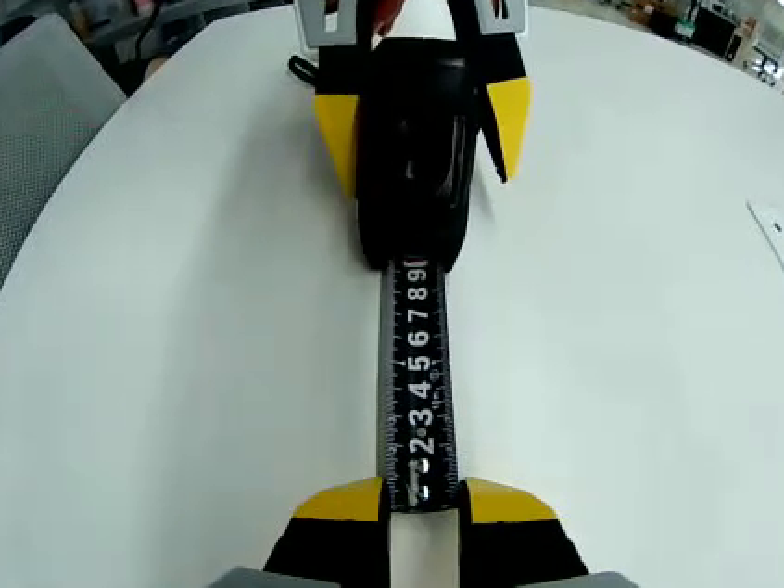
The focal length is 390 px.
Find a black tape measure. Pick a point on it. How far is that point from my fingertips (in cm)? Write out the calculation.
Where the fingertips would meet: at (441, 476), depth ≈ 12.5 cm
Black tape measure: at (419, 470), depth ≈ 11.5 cm
Forward = object depth - fingertip depth = 11.5 - 12.5 = -1.0 cm
Right of the fingertips ≈ -0.7 cm
Down from the fingertips ≈ -0.7 cm
Straight-line distance = sqrt(forward^2 + right^2 + down^2) = sqrt((-1.0)^2 + (-0.7)^2 + (-0.7)^2) = 1.4 cm
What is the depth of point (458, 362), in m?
0.15
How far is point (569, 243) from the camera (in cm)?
19.3
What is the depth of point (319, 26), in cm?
13.4
